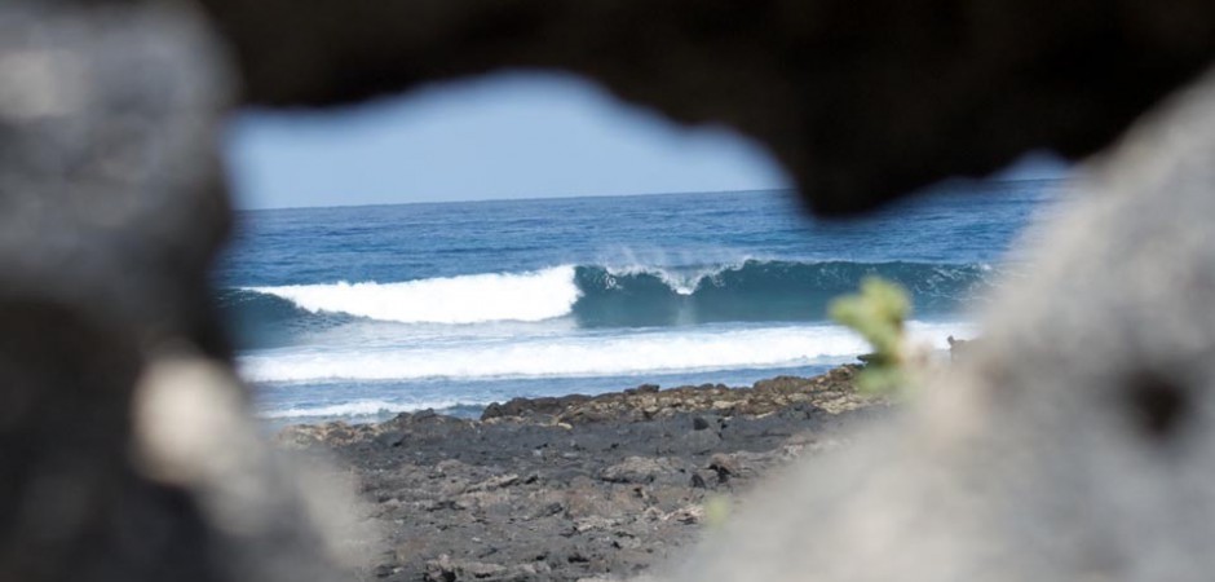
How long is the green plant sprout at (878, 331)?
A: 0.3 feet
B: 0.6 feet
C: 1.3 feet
A
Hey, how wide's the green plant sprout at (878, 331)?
0.2 feet.
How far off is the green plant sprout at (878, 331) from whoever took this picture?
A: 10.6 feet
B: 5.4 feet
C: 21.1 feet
B
